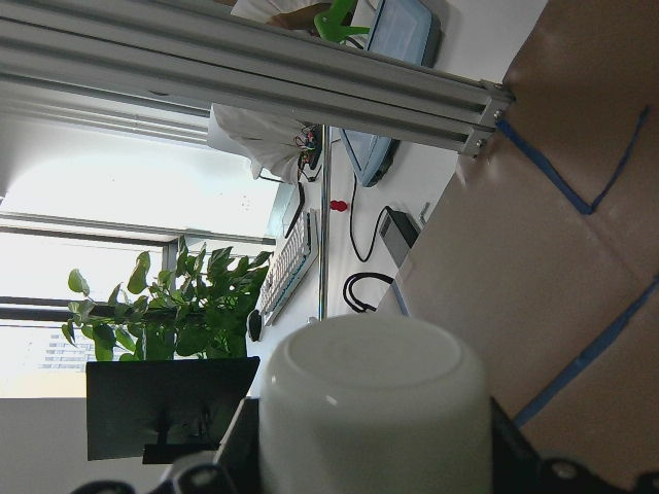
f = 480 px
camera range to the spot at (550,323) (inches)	15
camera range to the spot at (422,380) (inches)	5
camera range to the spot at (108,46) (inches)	15
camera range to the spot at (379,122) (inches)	18
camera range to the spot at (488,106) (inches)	17
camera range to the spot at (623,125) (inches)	13
